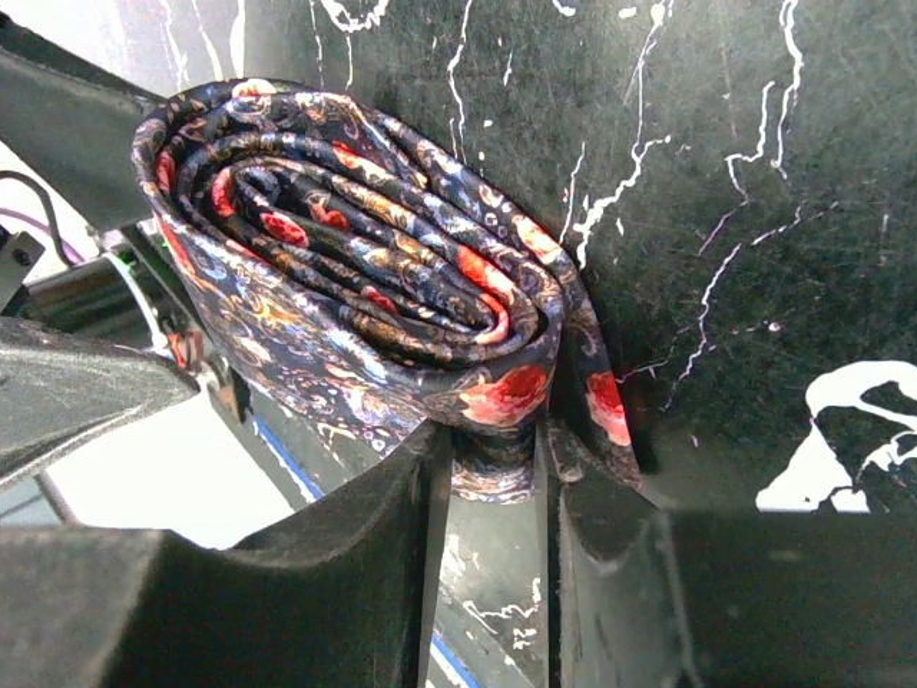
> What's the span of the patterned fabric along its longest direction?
125 millimeters
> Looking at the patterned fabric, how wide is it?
69 millimeters
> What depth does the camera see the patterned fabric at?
128 millimeters
